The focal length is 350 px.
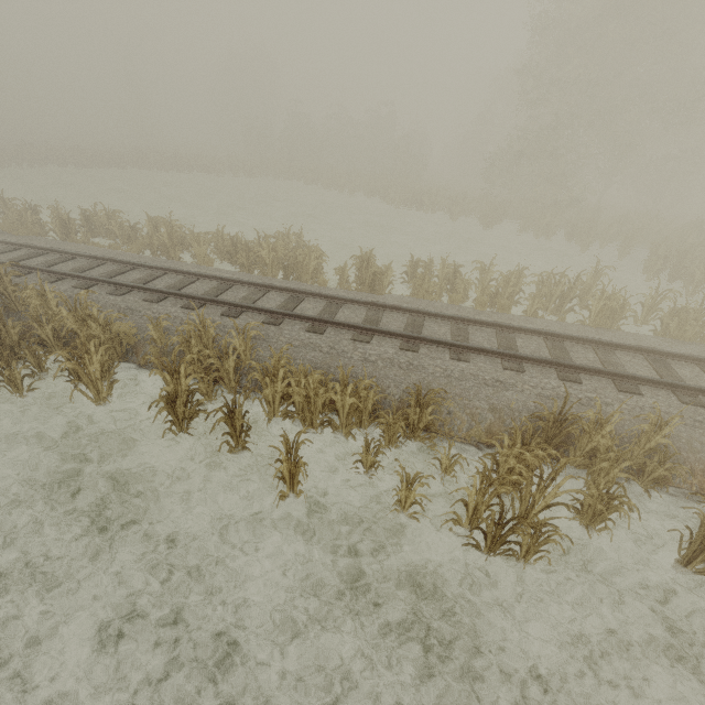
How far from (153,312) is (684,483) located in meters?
12.5

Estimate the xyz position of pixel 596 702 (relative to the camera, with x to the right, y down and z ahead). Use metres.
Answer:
(2.92, 4.18, 4.21)

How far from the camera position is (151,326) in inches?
323

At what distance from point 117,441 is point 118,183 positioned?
114 ft

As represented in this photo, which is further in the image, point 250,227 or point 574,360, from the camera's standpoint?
point 250,227

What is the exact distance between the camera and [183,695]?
404 cm

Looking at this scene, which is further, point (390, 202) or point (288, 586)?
point (390, 202)

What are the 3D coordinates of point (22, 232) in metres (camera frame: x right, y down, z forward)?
(-13.75, -4.98, 14.70)

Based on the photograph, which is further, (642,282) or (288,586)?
(642,282)

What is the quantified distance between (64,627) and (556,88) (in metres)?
30.5

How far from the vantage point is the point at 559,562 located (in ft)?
18.4

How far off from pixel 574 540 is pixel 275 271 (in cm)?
1127

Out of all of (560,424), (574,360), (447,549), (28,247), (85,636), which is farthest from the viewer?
(28,247)

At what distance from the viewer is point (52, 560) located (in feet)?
16.9

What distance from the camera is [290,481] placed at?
5852mm

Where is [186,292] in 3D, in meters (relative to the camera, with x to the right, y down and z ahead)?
(-5.00, -1.81, 10.64)

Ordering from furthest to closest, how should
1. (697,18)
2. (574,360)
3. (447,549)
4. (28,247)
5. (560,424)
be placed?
(697,18) → (28,247) → (574,360) → (560,424) → (447,549)

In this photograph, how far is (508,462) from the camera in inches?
224

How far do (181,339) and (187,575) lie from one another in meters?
4.42

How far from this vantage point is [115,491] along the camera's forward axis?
6.15 meters

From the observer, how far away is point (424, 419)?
22.1 ft
